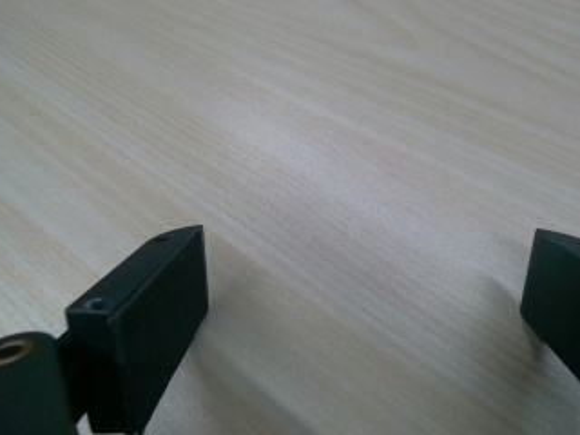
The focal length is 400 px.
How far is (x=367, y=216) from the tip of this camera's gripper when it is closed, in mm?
10

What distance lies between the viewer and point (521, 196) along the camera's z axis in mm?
115

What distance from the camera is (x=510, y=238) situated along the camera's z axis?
0.359 ft

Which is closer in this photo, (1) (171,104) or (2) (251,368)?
(2) (251,368)

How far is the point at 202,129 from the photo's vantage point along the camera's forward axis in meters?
0.140

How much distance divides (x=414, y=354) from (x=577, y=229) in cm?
6.3

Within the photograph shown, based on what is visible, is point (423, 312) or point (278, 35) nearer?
point (423, 312)

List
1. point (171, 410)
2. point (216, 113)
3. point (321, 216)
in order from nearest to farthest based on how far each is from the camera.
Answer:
1. point (171, 410)
2. point (321, 216)
3. point (216, 113)

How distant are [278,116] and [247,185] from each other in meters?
0.030

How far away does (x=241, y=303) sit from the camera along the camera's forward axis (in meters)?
0.109

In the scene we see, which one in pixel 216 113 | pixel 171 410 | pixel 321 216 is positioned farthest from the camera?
pixel 216 113

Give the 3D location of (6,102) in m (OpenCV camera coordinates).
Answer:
(-0.104, -0.042, 0.154)

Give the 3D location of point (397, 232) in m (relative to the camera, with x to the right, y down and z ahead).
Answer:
(0.032, 0.005, 0.114)

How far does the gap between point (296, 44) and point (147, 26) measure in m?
0.064

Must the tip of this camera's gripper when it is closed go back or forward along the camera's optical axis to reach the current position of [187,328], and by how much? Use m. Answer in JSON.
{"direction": "back", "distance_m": 0.029}

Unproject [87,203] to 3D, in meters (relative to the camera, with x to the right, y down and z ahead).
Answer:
(-0.063, -0.004, 0.130)

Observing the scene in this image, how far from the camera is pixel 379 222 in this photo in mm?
116

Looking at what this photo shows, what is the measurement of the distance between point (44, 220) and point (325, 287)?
89 millimetres

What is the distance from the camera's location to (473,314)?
0.101 meters

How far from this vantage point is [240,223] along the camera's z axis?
0.396 ft

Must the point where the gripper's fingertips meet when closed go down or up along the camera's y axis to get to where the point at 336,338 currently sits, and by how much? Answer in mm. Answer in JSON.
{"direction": "down", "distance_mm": 25}

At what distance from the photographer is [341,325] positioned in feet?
0.338

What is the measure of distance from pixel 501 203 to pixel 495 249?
0.016m

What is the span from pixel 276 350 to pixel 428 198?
63 mm

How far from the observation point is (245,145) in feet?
0.442

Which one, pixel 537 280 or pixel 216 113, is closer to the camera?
pixel 537 280

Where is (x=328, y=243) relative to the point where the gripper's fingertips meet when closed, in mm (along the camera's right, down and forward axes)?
(-8, 1, 3)
